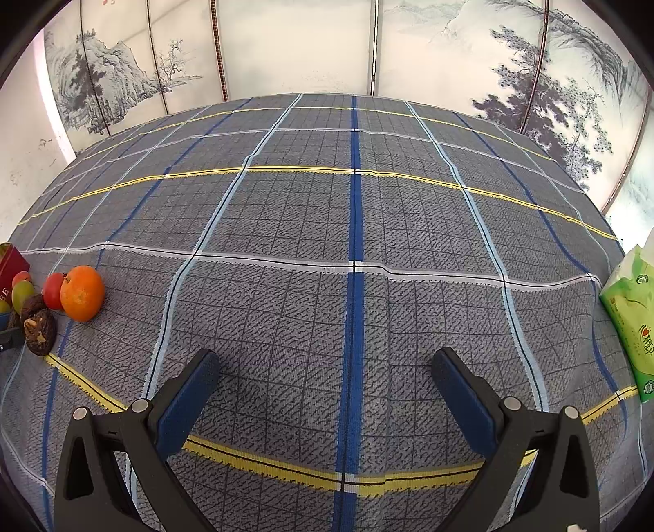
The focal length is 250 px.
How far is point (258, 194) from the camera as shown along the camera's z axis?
7.44 inches

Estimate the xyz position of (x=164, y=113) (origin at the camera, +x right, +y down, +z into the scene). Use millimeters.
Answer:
(-769, -786, 830)

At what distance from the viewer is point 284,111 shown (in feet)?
1.089

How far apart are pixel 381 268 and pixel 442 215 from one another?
0.077 m

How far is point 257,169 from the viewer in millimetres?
214

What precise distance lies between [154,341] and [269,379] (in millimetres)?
72

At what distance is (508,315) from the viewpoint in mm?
121

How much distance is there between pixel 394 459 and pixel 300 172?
21.6 cm

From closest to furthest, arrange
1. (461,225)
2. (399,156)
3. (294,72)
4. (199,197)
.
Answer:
(461,225) < (199,197) < (399,156) < (294,72)

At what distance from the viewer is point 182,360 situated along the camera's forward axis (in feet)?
0.360

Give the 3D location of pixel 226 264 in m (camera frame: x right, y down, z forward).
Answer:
(-0.060, -0.008, 0.146)

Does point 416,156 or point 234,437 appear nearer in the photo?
point 234,437

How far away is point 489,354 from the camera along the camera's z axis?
10.9 centimetres

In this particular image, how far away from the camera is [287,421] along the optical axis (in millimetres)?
95

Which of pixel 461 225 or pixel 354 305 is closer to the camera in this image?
pixel 354 305

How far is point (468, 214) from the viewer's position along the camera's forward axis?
17.5 centimetres

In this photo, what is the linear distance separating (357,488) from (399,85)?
2.821 feet

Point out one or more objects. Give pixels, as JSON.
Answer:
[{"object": "green tissue pack", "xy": [631, 315]}]
